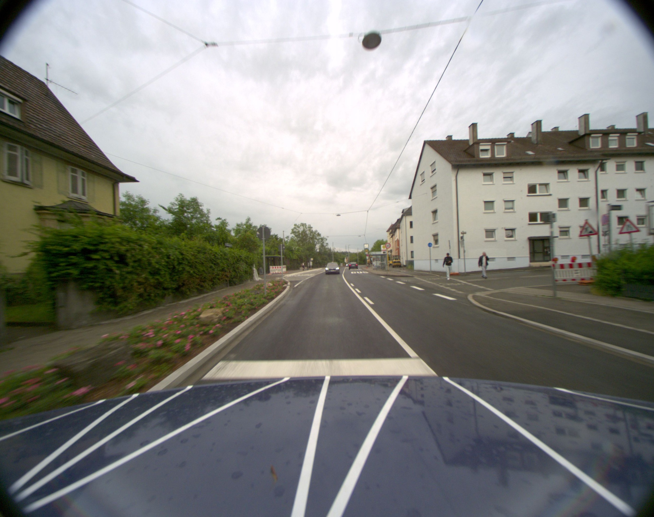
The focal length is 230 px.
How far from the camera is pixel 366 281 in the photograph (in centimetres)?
1713

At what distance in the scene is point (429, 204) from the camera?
2613cm

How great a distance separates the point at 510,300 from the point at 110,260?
12738 millimetres

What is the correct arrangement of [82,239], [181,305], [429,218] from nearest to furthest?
[82,239], [181,305], [429,218]

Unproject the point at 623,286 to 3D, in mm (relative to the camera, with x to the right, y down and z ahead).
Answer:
(9506, 817, 7404)

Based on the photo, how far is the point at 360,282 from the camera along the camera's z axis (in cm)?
1639

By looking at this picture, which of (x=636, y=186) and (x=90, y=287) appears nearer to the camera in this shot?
(x=90, y=287)

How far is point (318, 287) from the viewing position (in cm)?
1477

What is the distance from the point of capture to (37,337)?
5.76m

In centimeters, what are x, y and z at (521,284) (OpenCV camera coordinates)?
(1027, 124, 1219)

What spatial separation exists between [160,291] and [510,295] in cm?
1348

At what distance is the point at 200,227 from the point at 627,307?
21384mm

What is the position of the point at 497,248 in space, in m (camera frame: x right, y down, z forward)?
(15.60, -1.21, 21.23)

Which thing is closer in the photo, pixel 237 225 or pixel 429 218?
pixel 429 218

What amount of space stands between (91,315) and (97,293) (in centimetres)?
62

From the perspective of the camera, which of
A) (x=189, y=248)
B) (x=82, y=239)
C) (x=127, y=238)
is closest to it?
(x=82, y=239)

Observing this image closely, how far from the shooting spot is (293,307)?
27.6ft

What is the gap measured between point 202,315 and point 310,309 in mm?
3268

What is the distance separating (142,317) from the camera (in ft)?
24.7

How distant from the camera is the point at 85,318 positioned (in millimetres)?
6089

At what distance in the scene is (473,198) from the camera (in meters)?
21.1

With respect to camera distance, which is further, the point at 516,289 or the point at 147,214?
the point at 147,214

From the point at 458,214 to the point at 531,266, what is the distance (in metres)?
7.75
